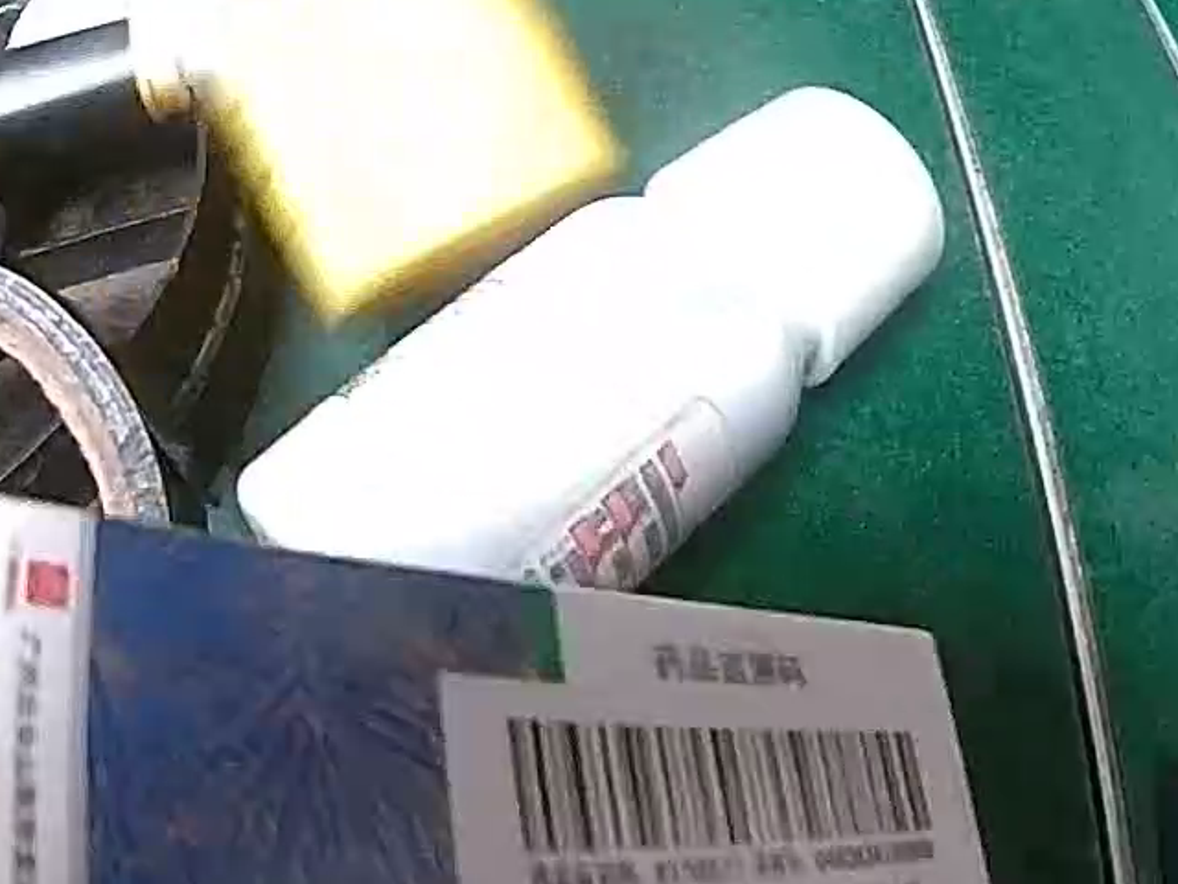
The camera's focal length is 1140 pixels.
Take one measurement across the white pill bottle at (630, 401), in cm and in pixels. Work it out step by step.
Physical span ~ 3.2 cm
Edge pixels: (519, 253), (713, 511)
Span in the image = sqrt((713 - 519)**2 + (511 - 253)**2) = 323 px
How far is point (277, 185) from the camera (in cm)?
13.0
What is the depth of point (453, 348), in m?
0.105
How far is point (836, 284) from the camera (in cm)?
12.0
